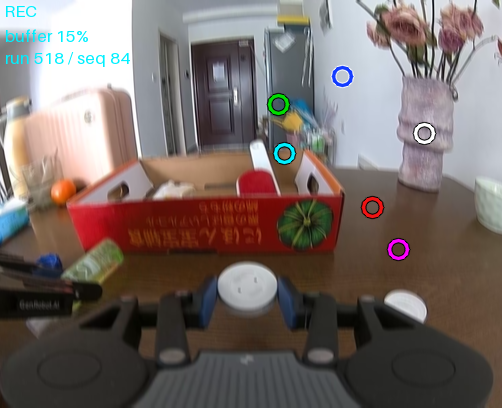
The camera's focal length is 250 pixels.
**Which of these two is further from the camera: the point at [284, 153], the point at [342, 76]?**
The point at [342, 76]

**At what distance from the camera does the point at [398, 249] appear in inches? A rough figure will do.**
11 in

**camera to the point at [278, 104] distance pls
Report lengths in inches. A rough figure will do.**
110 in

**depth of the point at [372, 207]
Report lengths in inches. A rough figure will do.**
15 in

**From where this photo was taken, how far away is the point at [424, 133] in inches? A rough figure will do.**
16 in

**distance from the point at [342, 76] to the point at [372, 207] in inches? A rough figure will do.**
65 in

